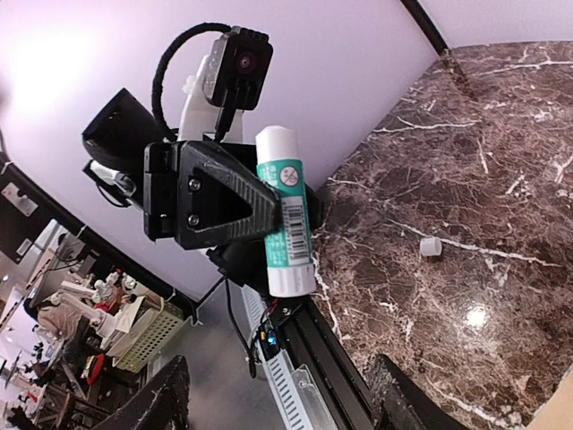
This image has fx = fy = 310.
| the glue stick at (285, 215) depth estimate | 14.1 cm |
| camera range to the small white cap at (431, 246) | 35.7 cm |
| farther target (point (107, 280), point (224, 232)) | point (107, 280) |
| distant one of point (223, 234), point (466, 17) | point (466, 17) |
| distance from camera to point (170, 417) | 7.5 cm |
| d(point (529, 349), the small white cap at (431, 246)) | 18.2 cm |
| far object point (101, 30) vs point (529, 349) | point (101, 30) |
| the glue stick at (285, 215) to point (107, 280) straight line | 117.8 cm |
